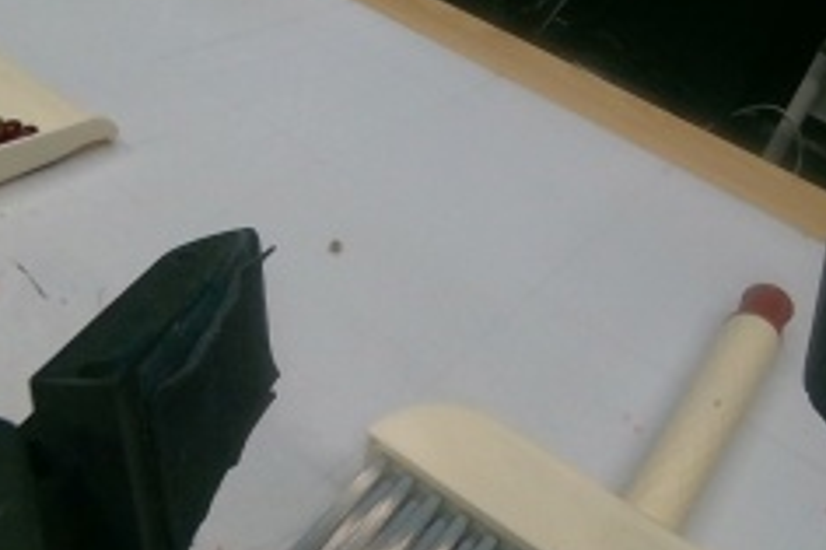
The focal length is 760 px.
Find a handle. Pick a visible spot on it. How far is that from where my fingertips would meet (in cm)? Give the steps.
Where the fingertips would meet: at (538, 296), depth ≈ 11.2 cm
Handle: at (677, 467), depth ≈ 23.6 cm
Forward = object depth - fingertip depth = 23.6 - 11.2 = 12.4 cm
Right of the fingertips ≈ 5.3 cm
Down from the fingertips ≈ 6.1 cm
Straight-line distance = √(forward² + right² + down²) = √(12.4² + 5.3² + 6.1²) = 14.8 cm
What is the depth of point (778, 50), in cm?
165.5
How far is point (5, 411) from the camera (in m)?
0.227
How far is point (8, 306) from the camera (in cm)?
25.7
